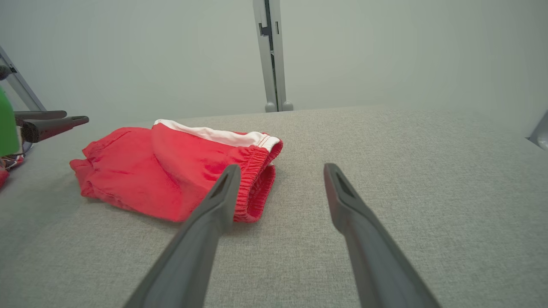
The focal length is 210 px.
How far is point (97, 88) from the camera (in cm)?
81.8
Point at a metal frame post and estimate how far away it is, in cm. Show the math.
Pixel: (270, 56)
Endpoints: (260, 56), (283, 54)
Span in the image = √((283 - 260)² + (56 - 54)²) = 23 px
Real span ≈ 7.8 cm
Depth = focal length · real span / span in the image = 210 · 7.8 / 23 = 71.2 cm
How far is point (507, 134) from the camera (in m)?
0.321
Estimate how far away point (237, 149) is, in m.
0.251
